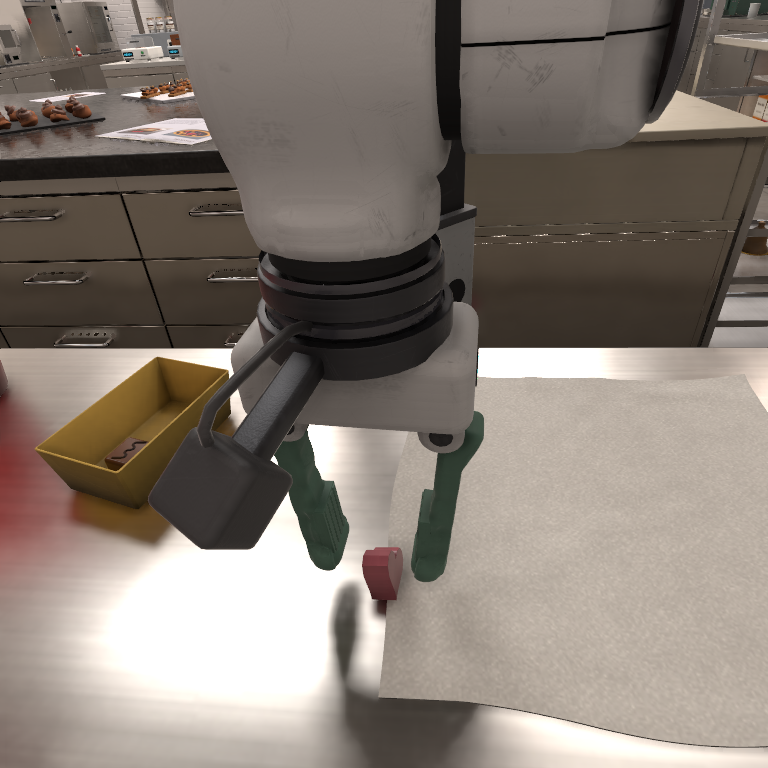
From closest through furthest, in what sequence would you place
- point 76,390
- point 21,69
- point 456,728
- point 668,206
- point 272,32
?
point 272,32 → point 456,728 → point 76,390 → point 668,206 → point 21,69

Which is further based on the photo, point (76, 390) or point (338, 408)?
point (76, 390)

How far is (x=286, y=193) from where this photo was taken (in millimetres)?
144

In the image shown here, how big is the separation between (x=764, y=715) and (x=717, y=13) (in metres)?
1.939

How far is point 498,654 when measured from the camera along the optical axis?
25.2 centimetres

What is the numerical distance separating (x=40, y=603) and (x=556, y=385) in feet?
1.224

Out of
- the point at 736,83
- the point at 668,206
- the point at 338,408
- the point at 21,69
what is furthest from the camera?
the point at 21,69

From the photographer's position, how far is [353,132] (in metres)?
0.128

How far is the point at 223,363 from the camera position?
0.483 metres

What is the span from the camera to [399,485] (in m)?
0.345

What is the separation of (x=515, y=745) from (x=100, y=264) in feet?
5.589

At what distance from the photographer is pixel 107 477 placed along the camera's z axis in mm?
323

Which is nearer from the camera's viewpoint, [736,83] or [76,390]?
[76,390]

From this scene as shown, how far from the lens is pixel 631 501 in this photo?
0.323m

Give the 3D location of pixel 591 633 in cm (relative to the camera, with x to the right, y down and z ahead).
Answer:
(10.1, 12.2, 25.8)

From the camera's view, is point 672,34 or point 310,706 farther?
point 310,706

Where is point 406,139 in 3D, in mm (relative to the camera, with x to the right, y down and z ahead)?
(5, -59, 128)

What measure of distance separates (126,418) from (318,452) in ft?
0.494

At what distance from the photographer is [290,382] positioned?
0.518 ft

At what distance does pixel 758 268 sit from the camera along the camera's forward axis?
1556 mm

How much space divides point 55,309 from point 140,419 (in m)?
1.558

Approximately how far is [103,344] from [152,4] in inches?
412.74

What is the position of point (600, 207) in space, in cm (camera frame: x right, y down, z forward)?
(53.5, -43.6, 130.5)
